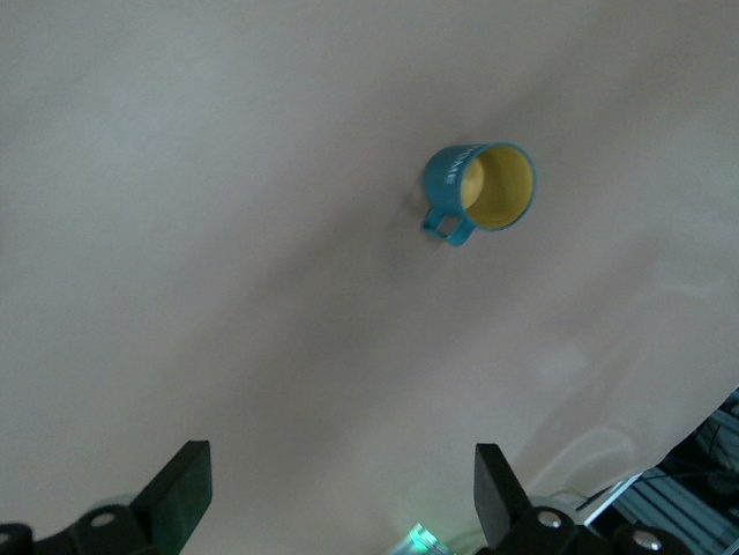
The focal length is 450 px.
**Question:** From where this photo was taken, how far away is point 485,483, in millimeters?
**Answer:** Roughly 134 millimeters from the viewpoint.

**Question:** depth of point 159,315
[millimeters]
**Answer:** 448 millimeters or so.

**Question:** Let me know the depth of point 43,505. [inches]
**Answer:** The camera is 18 inches from point 43,505.

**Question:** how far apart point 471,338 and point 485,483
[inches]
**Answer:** It comes to 17 inches.

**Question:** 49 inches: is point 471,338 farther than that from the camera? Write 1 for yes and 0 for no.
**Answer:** 0

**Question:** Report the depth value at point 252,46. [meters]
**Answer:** Roughly 0.41 meters from the viewpoint.

